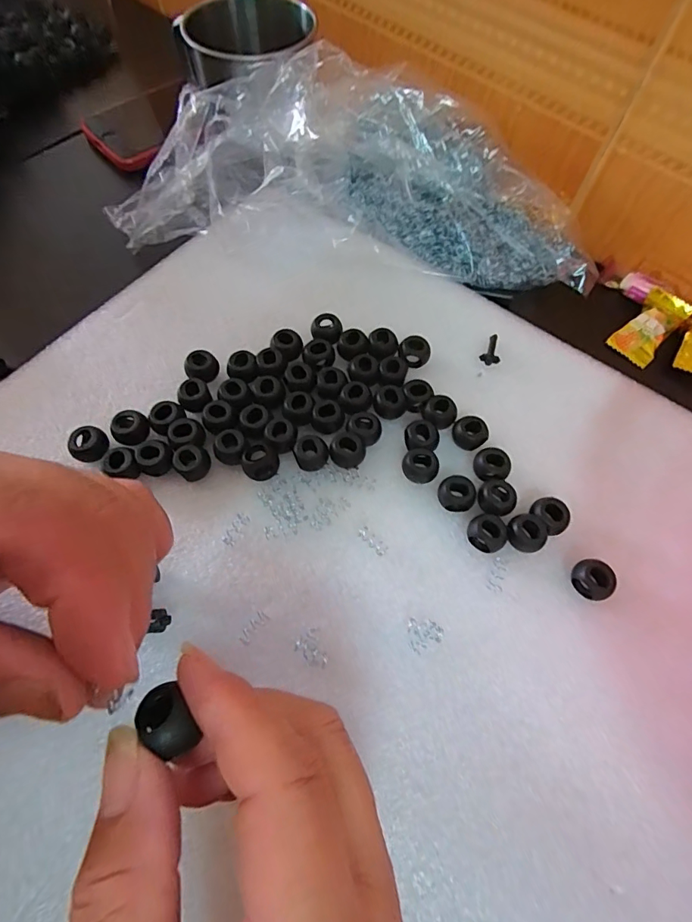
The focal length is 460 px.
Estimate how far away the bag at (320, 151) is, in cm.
27.7
